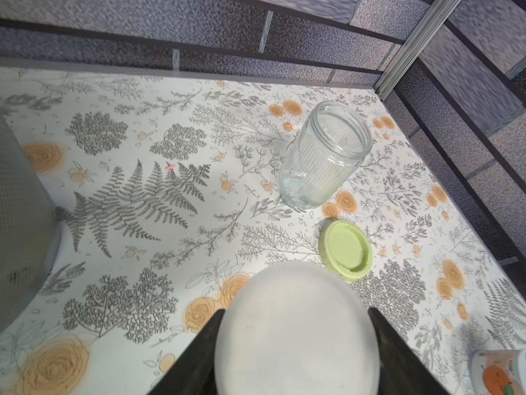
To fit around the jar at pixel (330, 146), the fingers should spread 0.074m.
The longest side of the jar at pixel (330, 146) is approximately 0.143m.
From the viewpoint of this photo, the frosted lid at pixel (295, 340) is 0.077m away.
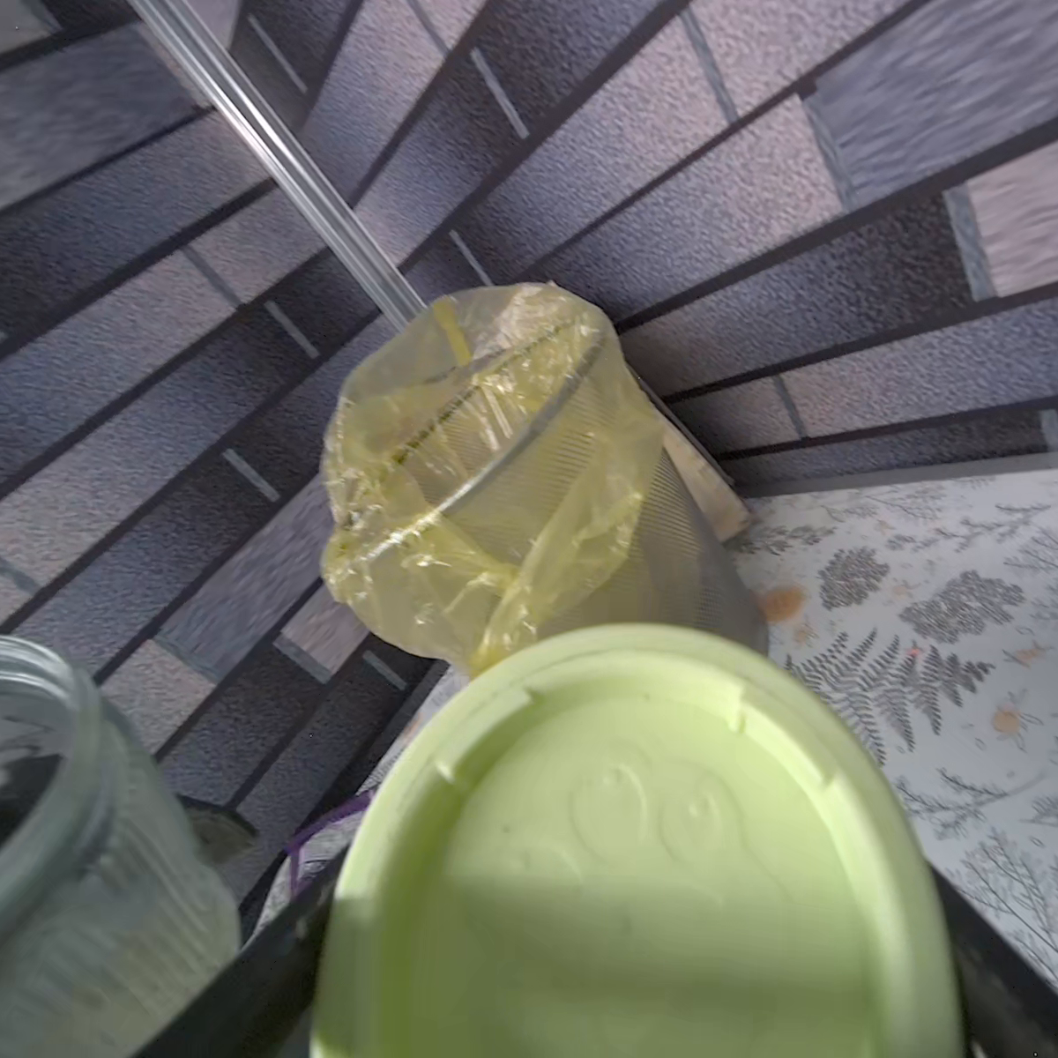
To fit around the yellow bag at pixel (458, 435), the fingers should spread 0.215m.
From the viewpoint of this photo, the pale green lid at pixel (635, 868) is 0.081m away.
